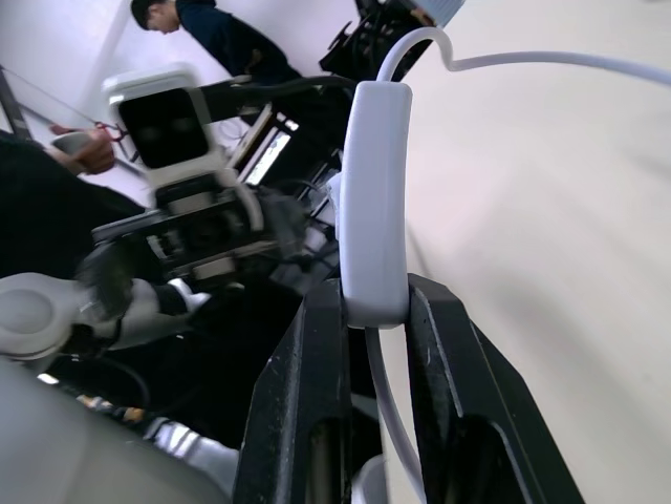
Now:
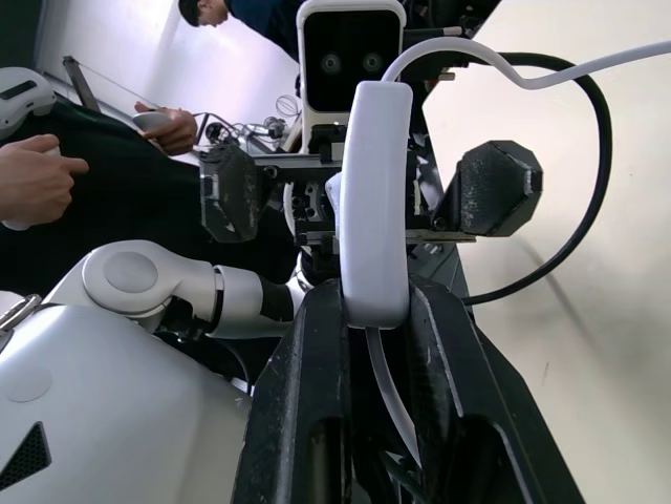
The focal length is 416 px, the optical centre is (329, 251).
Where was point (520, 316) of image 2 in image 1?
hidden
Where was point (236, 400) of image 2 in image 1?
[126, 442]
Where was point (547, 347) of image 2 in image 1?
hidden
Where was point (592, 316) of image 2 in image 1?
hidden
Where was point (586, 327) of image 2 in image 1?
hidden
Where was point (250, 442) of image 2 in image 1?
on the gripper
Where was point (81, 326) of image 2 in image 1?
out of view
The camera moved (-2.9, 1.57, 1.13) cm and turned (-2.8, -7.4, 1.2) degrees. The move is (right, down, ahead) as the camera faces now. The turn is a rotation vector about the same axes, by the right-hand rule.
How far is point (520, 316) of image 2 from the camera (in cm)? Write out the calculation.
Same point in image 1: hidden, so can't triangulate
Estimated depth ≈ 28.7 cm
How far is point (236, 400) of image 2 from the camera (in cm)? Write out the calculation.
Same point in image 1: (126, 442)
Lens distortion: small
Corrected for the turn = (126, 442) rotated by (2.8, 7.4, -1.2) degrees = (196, 412)
Parallax in x = 196 - 236 = -40 px
Pixels from centre = 196 - 329 = -133 px
Depth = (focal length · move right - pixels from centre · move ahead) / parallax = (416 · (-2.9) - (-133) · 1.13) / (-40) = (-1206.4 - (-150.29)) / (-40) = -1056.11 / (-40) = 26.4 cm
